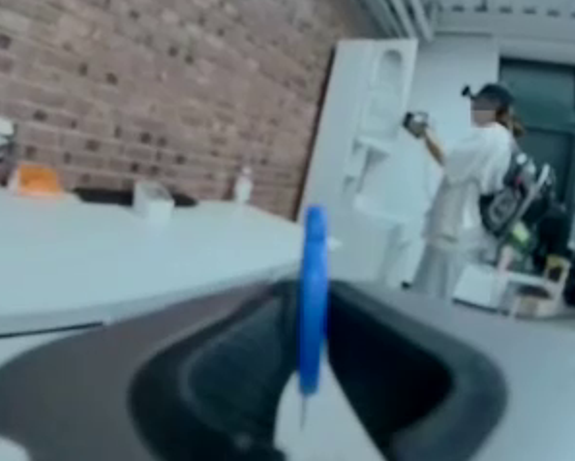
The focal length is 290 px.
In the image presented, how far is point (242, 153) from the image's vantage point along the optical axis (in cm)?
142.2

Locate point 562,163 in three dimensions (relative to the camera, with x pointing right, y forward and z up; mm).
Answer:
(2656, 2128, 453)

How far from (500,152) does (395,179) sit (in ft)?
4.478

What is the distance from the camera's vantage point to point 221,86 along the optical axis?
116.0cm

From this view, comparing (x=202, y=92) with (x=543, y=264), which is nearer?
(x=202, y=92)

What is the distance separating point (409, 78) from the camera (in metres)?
1.513

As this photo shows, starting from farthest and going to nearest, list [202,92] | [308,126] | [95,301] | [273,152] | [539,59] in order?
1. [539,59]
2. [308,126]
3. [273,152]
4. [202,92]
5. [95,301]

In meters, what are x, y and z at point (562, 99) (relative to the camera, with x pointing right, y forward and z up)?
(2.751, 2.001, 1.089)

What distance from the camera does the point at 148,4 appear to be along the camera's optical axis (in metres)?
0.761

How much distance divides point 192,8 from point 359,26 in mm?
1599

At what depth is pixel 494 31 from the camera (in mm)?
1921

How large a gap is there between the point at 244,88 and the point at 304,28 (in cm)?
60.7

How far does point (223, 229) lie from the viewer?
100.0 cm

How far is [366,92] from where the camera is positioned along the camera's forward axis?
1615 mm

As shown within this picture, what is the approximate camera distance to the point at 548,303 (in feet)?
5.977

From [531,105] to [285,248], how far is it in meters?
2.969

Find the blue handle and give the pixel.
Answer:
(310, 293)

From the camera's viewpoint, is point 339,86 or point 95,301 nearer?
point 95,301
